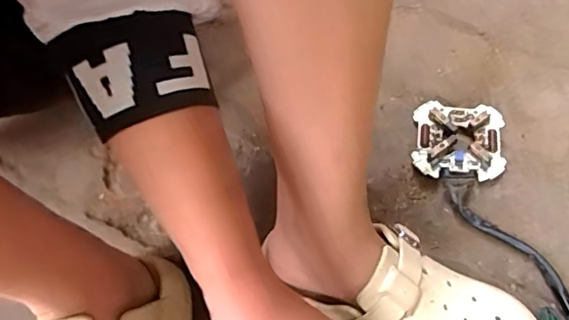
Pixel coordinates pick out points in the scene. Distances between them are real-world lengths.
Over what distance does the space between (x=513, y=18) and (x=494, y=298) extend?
33.8 centimetres

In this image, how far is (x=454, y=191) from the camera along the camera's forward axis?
463 millimetres

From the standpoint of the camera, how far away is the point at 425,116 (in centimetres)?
51.7

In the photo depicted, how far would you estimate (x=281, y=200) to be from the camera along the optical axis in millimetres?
398

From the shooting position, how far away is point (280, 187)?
15.49 inches

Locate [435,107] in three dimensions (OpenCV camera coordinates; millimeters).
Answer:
(155, -54, 519)

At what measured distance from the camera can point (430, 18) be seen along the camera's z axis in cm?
59.2

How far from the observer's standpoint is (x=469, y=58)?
0.55m

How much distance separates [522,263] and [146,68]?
0.34 m

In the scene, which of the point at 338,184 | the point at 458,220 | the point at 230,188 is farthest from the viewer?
the point at 458,220

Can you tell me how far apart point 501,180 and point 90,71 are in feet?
1.17

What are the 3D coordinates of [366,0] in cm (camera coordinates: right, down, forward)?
(4.6, -8.7, 29.0)

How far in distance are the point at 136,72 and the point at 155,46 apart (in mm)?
18

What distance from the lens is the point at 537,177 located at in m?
0.47

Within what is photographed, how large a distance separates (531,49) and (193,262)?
437 mm

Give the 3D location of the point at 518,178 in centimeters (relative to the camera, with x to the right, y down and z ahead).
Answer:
(22.5, 1.6, 47.0)

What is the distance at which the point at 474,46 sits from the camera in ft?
1.85

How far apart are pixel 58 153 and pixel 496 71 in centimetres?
46.5

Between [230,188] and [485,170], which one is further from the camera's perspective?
[485,170]

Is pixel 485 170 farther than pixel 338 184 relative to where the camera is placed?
Yes

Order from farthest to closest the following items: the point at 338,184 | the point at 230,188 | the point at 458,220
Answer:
the point at 458,220 > the point at 338,184 > the point at 230,188

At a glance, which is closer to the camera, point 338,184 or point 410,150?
point 338,184

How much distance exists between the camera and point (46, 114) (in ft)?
1.99
